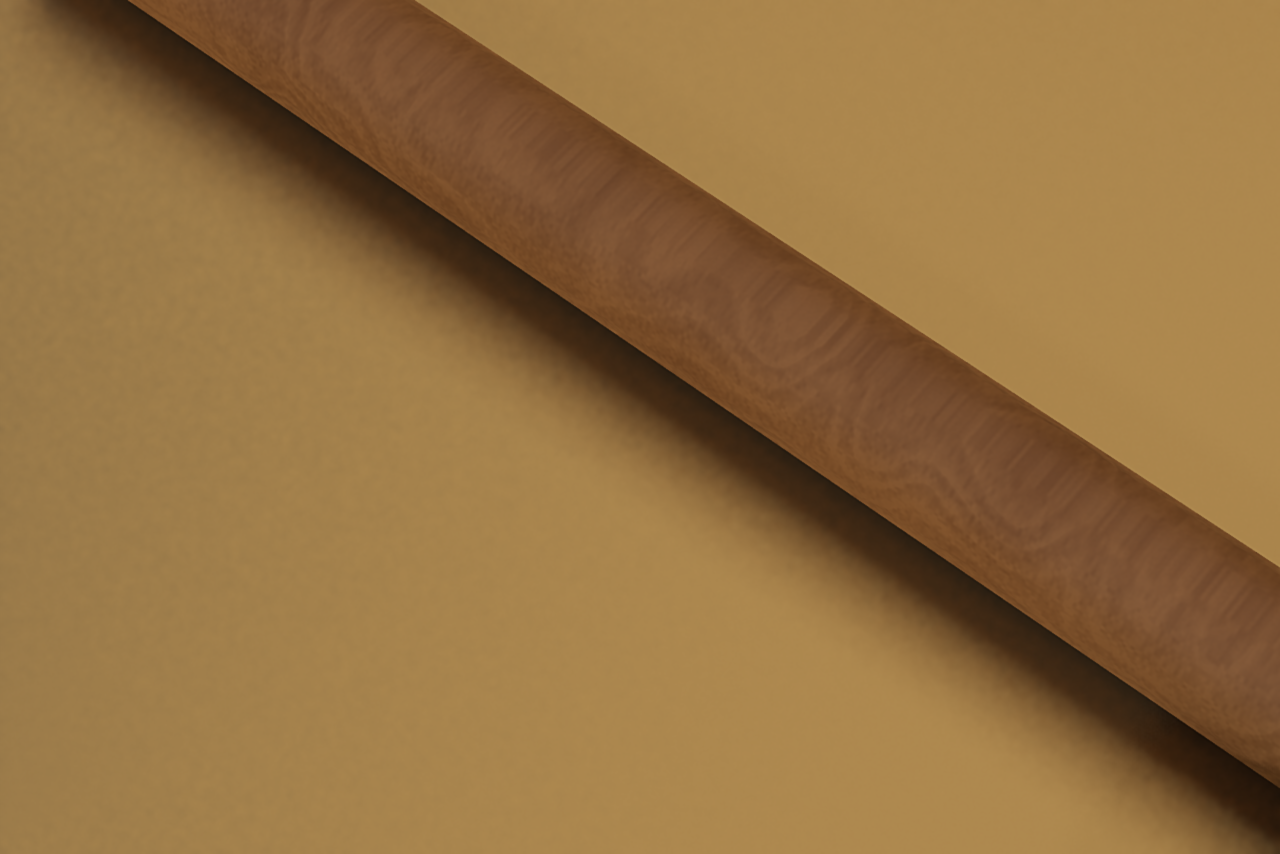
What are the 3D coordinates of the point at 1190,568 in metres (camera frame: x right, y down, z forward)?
(0.074, 0.019, 0.403)

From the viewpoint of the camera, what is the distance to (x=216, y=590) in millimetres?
431

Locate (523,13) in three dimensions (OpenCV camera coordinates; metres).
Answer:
(-0.019, -0.067, 0.485)

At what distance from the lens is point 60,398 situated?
447 millimetres

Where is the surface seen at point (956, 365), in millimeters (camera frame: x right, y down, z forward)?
(45, -9, 423)

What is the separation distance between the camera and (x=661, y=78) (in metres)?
0.478

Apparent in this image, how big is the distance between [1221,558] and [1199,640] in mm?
12

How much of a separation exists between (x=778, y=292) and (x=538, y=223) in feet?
0.125

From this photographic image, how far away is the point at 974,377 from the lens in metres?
0.422

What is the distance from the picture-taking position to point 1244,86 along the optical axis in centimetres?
47.7

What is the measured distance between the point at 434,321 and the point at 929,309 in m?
0.075

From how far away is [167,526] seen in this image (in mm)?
436

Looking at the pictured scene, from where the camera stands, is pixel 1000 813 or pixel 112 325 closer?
pixel 1000 813

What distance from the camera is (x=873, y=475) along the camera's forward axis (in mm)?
420

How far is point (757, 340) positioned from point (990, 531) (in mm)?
43

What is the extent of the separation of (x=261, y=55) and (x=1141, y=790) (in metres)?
0.172

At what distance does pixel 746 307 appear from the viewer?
42.6cm

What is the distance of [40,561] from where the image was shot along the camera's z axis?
43.3cm

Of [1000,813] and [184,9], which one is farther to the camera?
[184,9]
